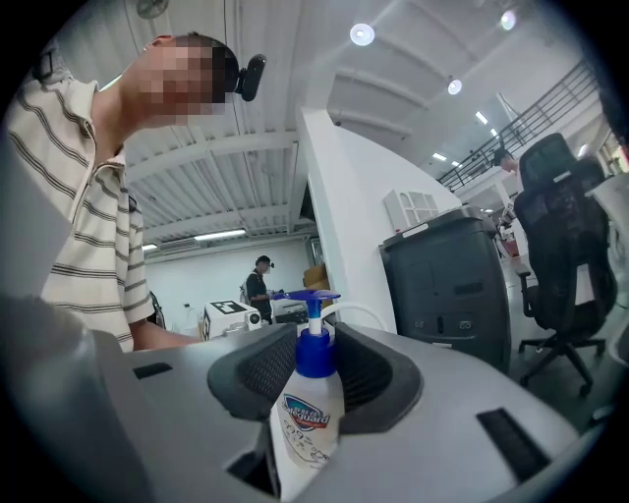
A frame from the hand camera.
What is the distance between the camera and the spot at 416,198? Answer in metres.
It's 1.928 metres away.
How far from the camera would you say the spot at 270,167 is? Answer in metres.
That's 1.972 metres.
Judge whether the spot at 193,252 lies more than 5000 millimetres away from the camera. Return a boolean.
false
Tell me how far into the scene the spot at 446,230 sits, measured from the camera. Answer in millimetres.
I'd estimate 501 millimetres.
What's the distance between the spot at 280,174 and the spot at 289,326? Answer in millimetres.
Just about 2465 millimetres.
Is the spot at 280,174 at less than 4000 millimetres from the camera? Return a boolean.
true
